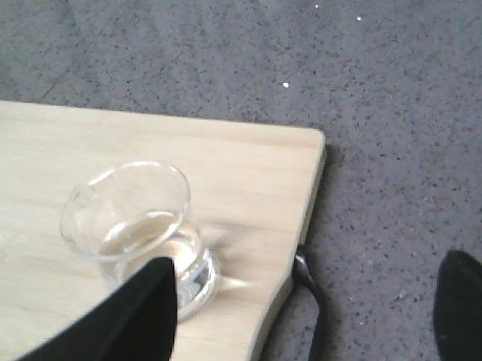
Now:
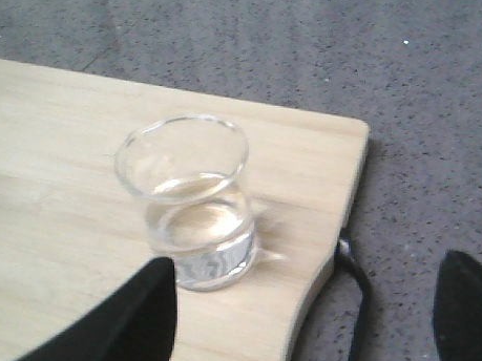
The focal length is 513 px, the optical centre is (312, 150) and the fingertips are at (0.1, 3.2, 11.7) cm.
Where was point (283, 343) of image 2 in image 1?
out of view
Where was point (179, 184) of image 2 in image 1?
[130, 226]
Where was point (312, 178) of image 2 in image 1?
[269, 197]
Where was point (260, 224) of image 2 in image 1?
[219, 250]
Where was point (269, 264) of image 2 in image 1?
[227, 292]
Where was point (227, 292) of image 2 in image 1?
[187, 325]
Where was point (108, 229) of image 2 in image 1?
[71, 270]
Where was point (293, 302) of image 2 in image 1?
[251, 328]
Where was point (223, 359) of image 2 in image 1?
out of view
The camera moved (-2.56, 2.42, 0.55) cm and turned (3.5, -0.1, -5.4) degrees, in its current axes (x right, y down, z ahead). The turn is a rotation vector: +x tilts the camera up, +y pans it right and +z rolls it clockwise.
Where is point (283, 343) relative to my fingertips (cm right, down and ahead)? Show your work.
Match in image 1: out of view, so can't triangulate
Depth: about 19.8 cm
Right of the camera = (x - centre x) * depth / focal length = (283 - 312) * 19.8 / 513 = -1.1 cm
Down from the camera = (y - centre y) * depth / focal length = (343 - 150) * 19.8 / 513 = 7.4 cm
From the fingertips = (right, down, depth) - fingertips = (-1.1, 7.4, 19.8) - (0.1, 3.2, 11.7) = (-1.2, 4.2, 8.1) cm
Between the fingers? no
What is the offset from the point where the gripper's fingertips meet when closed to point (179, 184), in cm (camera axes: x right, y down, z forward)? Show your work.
Match in image 1: (130, 226)
Lens distortion: small
Without the rotation = (130, 226) rotated by (-3.5, 0.1, 5.4) degrees = (121, 241)
Shift in x = 121 - 179 = -58 px
Pixels from centre = 121 - 312 = -191 px
Depth = (focal length * move right - pixels from centre * move ahead) / shift = (513 * (-2.56) - (-191) * 0.55) / (-58) = (-1313.28 - (-105.05)) / (-58) = -1208.23 / (-58) = 20.8 cm
Right of the camera = (x - centre x) * depth / focal length = (179 - 312) * 20.8 / 513 = -5.4 cm
Down from the camera = (y - centre y) * depth / focal length = (184 - 150) * 20.8 / 513 = 1.4 cm
From the fingertips = (right, down, depth) - fingertips = (-5.4, 1.4, 20.8) - (0.1, 3.2, 11.7) = (-5.5, -1.8, 9.1) cm
Between the fingers? no
